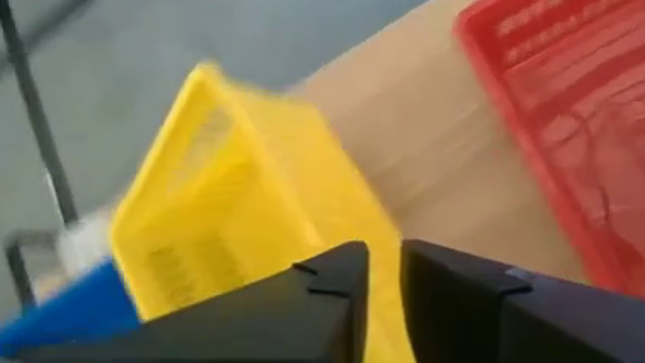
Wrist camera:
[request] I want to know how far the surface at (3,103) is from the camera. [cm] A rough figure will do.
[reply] Approx. 167 centimetres
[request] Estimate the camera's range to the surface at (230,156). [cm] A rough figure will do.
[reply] Approx. 23 centimetres
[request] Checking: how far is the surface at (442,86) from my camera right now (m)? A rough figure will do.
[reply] Approx. 0.26 metres
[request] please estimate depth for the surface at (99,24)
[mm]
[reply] Approx. 1544 millimetres
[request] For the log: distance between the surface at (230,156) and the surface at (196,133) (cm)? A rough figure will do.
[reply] Approx. 3 centimetres
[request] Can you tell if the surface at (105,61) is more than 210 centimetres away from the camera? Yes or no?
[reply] No
